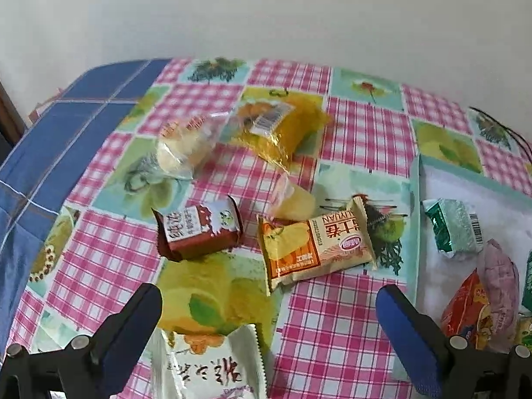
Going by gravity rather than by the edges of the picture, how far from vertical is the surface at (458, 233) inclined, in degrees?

85 deg

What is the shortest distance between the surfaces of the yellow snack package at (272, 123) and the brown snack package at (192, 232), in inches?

2.1 inches

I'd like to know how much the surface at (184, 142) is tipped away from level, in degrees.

31 deg

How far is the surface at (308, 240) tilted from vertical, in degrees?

76 deg

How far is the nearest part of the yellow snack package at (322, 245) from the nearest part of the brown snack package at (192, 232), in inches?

0.6 inches

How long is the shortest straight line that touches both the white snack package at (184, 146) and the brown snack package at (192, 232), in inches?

1.6 inches

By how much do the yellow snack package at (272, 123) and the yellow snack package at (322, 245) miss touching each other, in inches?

2.3 inches

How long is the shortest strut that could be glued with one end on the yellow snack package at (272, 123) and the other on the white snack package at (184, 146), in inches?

0.5 inches

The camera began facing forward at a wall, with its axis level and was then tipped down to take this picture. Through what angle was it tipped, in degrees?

56 deg

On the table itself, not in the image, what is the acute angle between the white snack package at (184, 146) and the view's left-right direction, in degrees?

65 deg

